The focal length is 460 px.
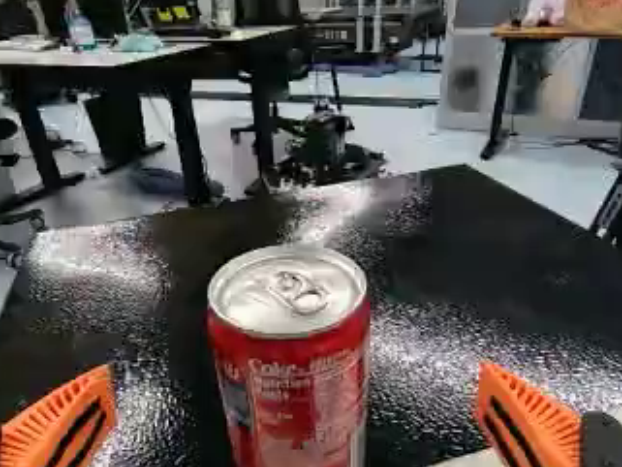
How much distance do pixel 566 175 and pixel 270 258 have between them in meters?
2.957

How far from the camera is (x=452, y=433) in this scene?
22.0 centimetres

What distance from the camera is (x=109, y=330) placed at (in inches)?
11.61

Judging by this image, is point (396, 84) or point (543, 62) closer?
point (543, 62)

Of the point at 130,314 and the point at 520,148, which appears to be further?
the point at 520,148

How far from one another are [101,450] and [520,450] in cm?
18.5

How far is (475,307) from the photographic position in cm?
31.1

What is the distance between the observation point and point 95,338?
28.7cm

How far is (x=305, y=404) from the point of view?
0.486 ft

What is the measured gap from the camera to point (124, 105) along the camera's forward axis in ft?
10.009

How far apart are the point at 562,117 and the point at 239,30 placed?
223.4 cm

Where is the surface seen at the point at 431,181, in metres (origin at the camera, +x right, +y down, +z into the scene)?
(0.131, -0.055, 0.515)

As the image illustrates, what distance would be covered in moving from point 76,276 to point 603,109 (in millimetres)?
3497

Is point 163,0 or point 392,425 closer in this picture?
point 392,425

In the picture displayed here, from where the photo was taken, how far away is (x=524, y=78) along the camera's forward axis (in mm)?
3234

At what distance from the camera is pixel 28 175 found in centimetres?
288.7

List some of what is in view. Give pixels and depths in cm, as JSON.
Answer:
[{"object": "red drink can", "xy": [293, 382], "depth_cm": 14.4}]

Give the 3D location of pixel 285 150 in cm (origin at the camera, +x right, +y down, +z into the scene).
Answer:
(-15.0, -49.0, 283.6)
